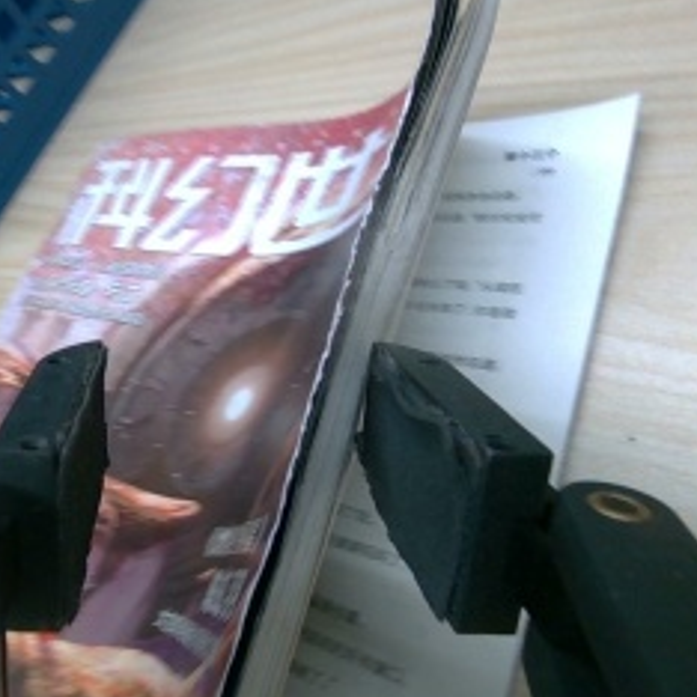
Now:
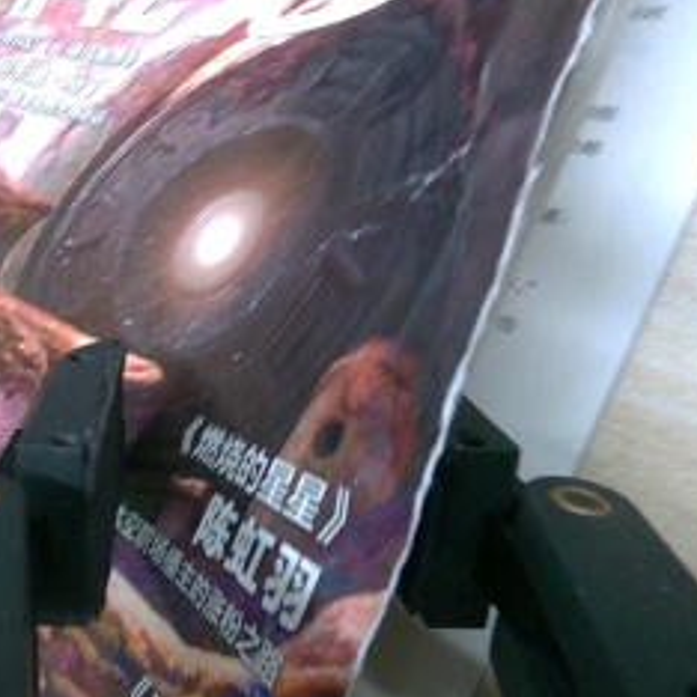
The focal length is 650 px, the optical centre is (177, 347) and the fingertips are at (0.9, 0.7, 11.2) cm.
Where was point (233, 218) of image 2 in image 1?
[248, 386]
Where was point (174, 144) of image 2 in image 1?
[202, 338]
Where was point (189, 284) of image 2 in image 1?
[218, 439]
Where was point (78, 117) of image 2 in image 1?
[121, 319]
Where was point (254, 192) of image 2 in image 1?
[262, 366]
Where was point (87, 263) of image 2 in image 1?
[142, 435]
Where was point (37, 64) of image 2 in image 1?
[81, 279]
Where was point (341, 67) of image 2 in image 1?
[317, 275]
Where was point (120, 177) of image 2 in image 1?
[162, 366]
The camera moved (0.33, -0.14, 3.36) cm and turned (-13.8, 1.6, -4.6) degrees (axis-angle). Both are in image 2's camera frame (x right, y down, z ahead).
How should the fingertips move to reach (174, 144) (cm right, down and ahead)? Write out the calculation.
In image 1: (202, 338)
Lens distortion: small
Corrected for the turn = (202, 338) rotated by (13.8, -1.6, 4.6) degrees = (191, 179)
Parallax in y = 179 − 144 = 35 px
Pixels from centre = 179 − 347 = -168 px
Depth = (focal length × move down − pixels from centre × move ahead) / parallax = (650 × (-0.14) − (-168) × 3.36) / 35 = (-91 − (-564.48)) / 35 = 473.48 / 35 = 13.5 cm
Right of the camera = (x − centre x) × depth / focal length = (174 − 177) × 13.5 / 650 = -0.1 cm
Down from the camera = (y − centre y) × depth / focal length = (144 − 347) × 13.5 / 650 = -4.2 cm
From the fingertips = (right, down, depth) − fingertips = (-0.1, -4.2, 13.5) − (0.9, 0.7, 11.2) = (-1.0, -4.9, 2.3) cm
Would closing now pinch that exact spot? no
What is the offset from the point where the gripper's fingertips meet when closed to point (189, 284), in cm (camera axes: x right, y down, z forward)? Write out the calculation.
In image 1: (218, 439)
Lens distortion: small
Corrected for the turn = (218, 439) rotated by (13.8, -1.6, 4.6) degrees = (198, 284)
Parallax in x = 198 − 189 = 9 px, too small to triangulate
Depth ≈ 10.6 cm
Right of the camera = (x − centre x) × depth / focal length = (189 − 177) × 10.6 / 650 = 0.2 cm
Down from the camera = (y − centre y) × depth / focal length = (284 − 347) × 10.6 / 650 = -1.0 cm
From the fingertips = (right, down, depth) − fingertips = (0.2, -1.0, 10.6) − (0.9, 0.7, 11.2) = (-0.7, -1.7, -0.6) cm
Would closing now pinch that exact spot? maybe
